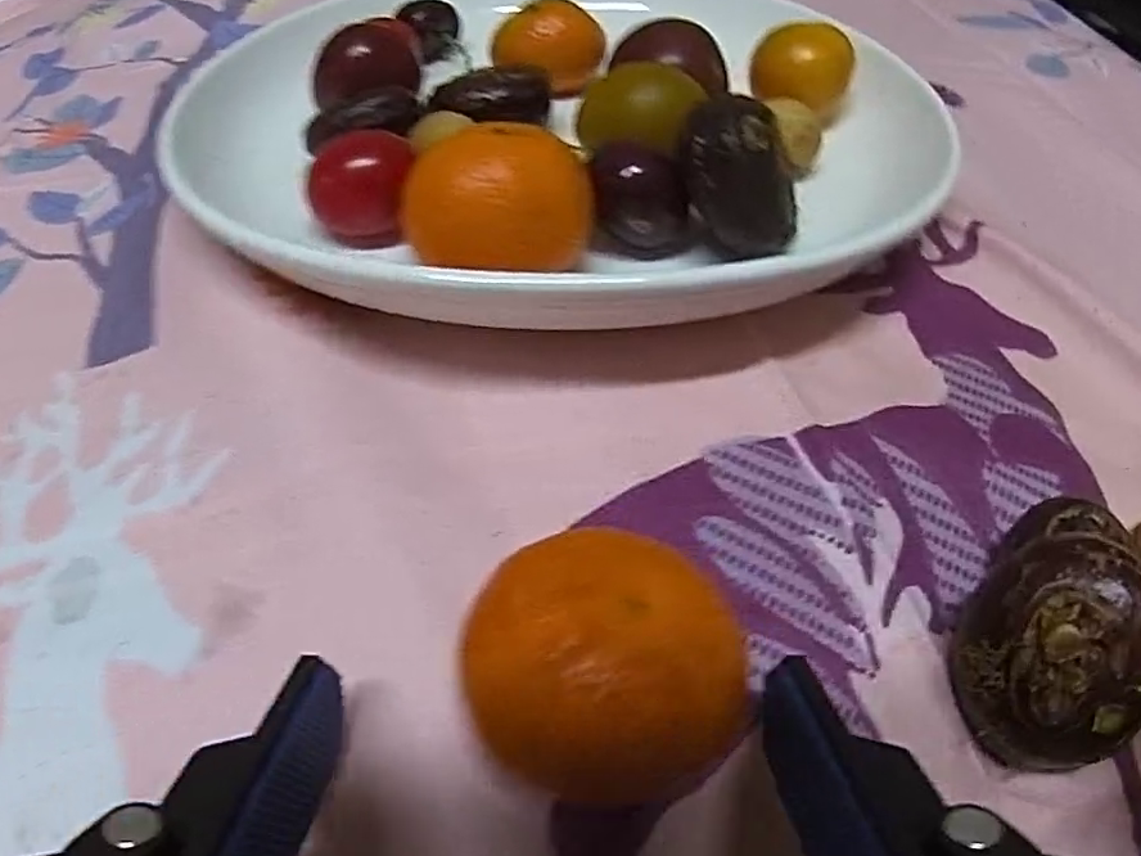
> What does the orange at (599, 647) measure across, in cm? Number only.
4.1
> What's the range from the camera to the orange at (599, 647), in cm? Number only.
10.6
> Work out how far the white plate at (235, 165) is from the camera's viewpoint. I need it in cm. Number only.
22.5
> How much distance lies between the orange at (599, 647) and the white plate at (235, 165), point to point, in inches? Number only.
7.9
